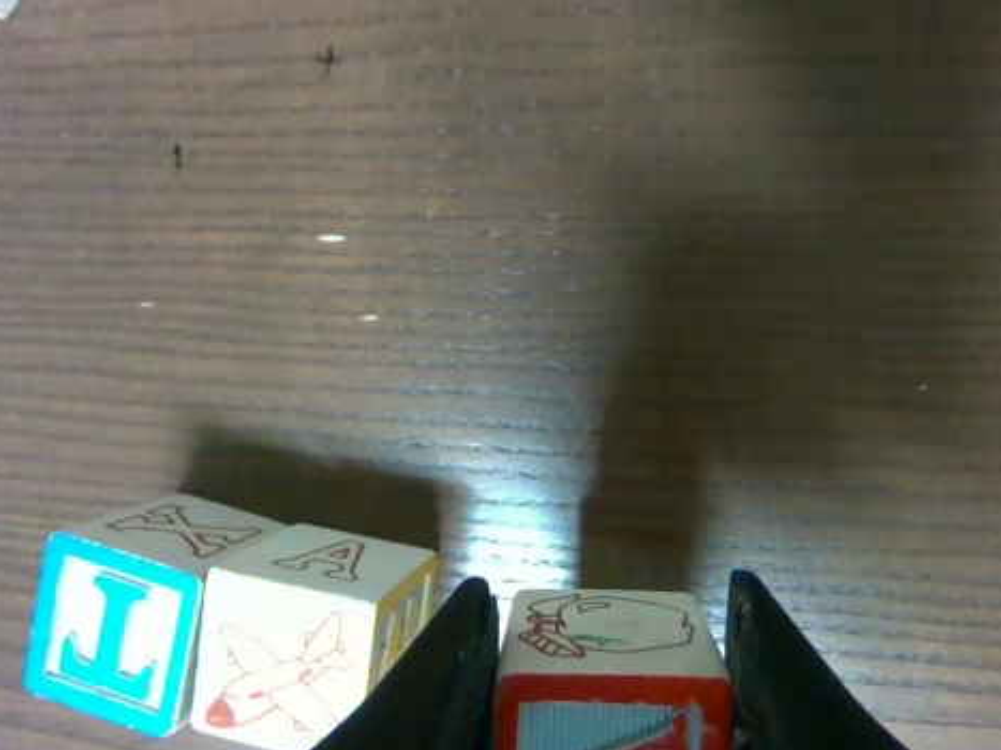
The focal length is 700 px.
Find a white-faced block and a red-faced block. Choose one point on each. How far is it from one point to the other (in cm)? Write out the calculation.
White-faced block: pixel (320, 598), depth ≈ 11.3 cm
Red-faced block: pixel (611, 693), depth ≈ 7.4 cm
Offset across the image ≈ 4.7 cm
Depth offset = 11.3 - 7.4 = 3.9 cm
Total distance = √(offset across the image² + depth offset²) = √(4.7² + 3.9²) = 6.1 cm
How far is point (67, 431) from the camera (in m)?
0.150
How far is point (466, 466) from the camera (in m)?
0.139
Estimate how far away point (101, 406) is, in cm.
14.9
